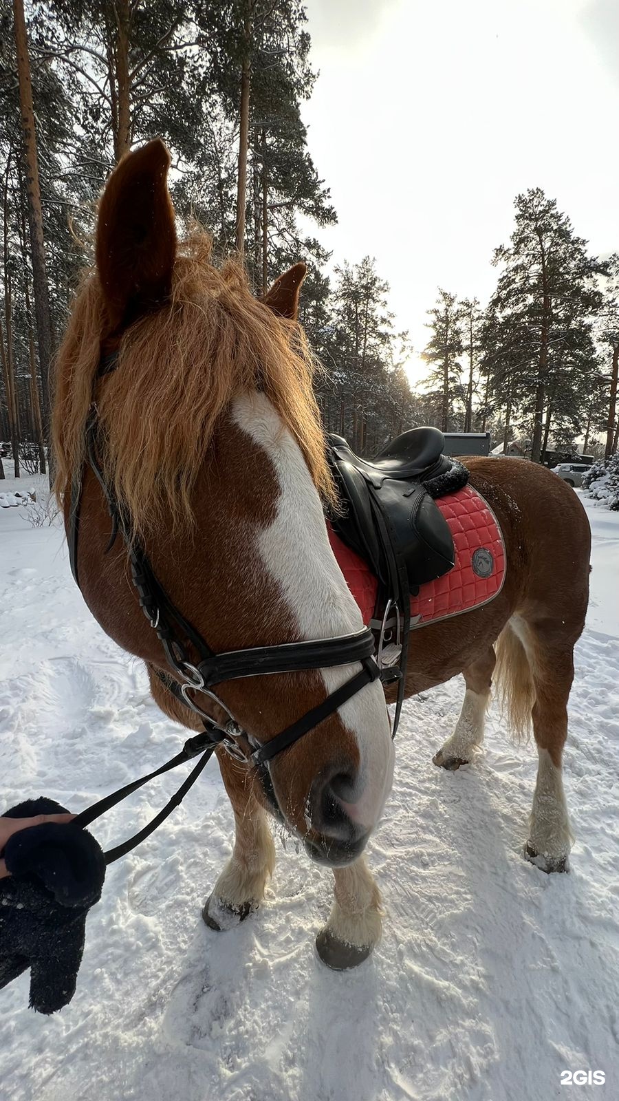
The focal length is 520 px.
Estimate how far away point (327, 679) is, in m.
0.887
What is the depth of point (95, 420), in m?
0.998
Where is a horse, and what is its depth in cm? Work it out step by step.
Pixel: (278, 561)
Opposite edges: (99, 205), (542, 866)
Apparent span = sqrt((542 - 99)^2 + (866 - 205)^2) = 796 px
Real span: about 150.0 cm
Depth = focal length * real span / apparent span = 520 * 150.0 / 796 = 98.0 cm
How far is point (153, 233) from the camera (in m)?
0.932
